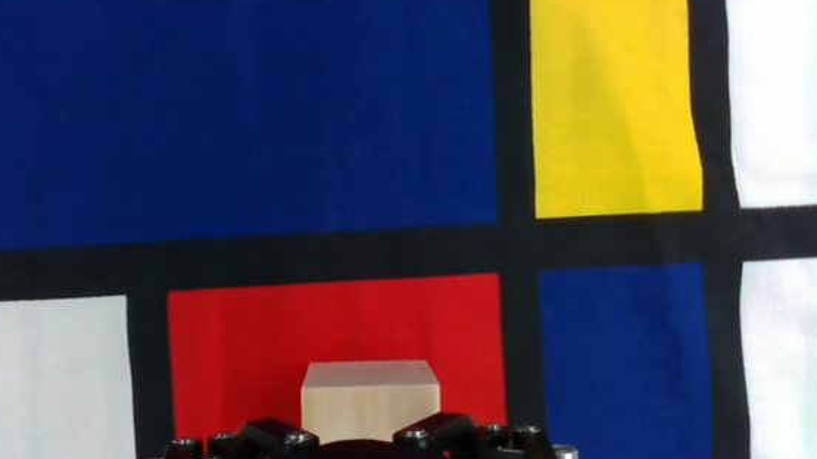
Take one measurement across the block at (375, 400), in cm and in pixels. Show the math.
Real size ≈ 6.0 cm
Edge pixels: (302, 402), (439, 399)
Size in the image = √((439 - 302)² + (402 - 399)²) = 137 px
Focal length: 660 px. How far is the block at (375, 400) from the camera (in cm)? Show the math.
Depth = focal length · real size / size in the image = 660 · 6.0 / 137 = 28.9 cm
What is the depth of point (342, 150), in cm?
34.6
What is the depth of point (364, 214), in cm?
34.6
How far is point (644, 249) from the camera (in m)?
0.351
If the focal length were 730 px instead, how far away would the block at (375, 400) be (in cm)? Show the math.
Depth = focal length · real size / size in the image = 730 · 6.0 / 137 = 32.0 cm
